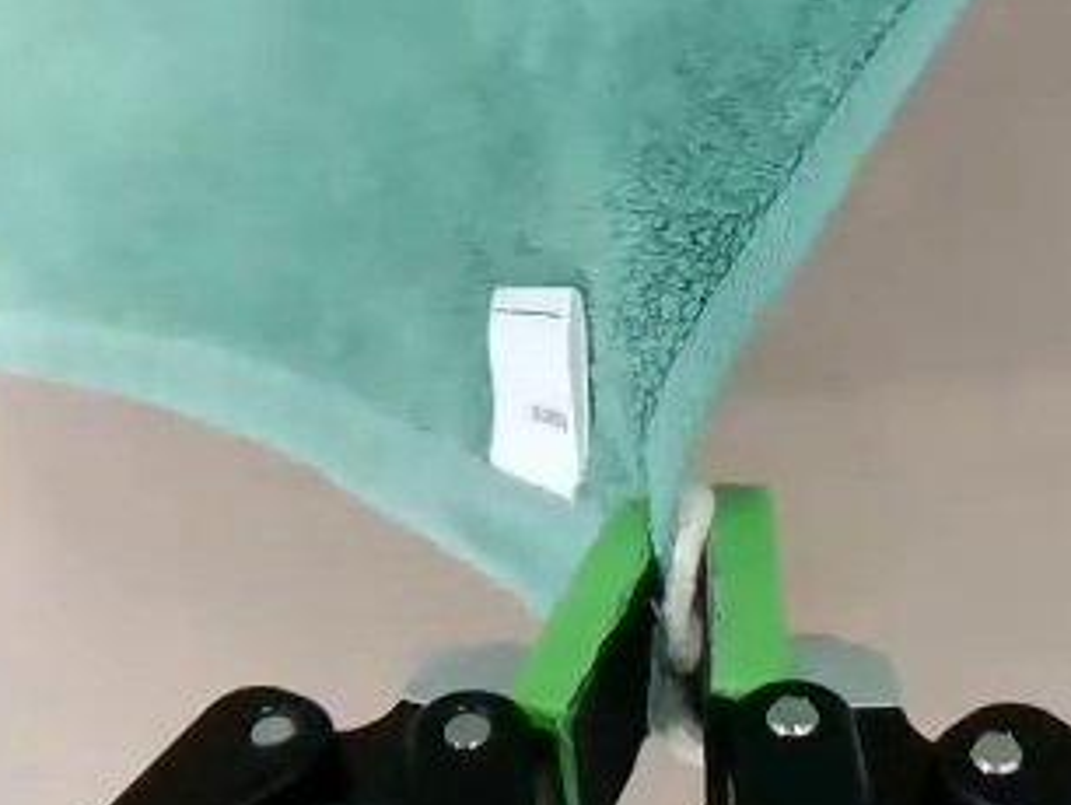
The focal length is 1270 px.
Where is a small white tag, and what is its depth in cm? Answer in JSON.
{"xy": [537, 334], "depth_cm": 29.8}
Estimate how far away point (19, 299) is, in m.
0.333
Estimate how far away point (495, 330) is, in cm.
29.9
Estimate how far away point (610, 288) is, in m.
0.293
